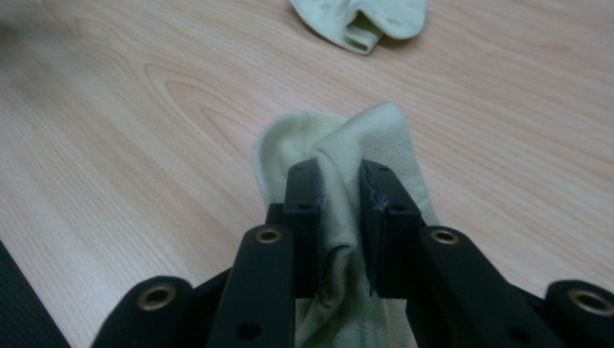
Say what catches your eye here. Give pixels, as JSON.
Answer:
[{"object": "pale green sock", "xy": [341, 145]}]

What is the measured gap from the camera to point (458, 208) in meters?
0.17

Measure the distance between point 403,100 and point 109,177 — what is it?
0.19 metres

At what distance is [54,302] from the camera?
0.14 m

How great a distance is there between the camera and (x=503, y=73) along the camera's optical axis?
0.744ft

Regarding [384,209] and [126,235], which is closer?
[384,209]

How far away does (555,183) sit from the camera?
176 millimetres

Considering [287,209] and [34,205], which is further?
[34,205]

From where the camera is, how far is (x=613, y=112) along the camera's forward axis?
0.20 m

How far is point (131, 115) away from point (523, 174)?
244 millimetres

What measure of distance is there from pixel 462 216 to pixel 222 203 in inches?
5.03

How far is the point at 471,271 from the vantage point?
0.06 metres

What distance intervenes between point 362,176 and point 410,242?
29 mm

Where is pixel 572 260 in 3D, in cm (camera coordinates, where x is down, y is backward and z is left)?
(4.2, -15.2, -13.0)

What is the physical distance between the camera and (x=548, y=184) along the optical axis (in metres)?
0.17

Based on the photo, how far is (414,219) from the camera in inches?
2.98

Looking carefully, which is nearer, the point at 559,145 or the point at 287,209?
the point at 287,209

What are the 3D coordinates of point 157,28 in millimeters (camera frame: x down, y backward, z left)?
(-120, -257, 122)
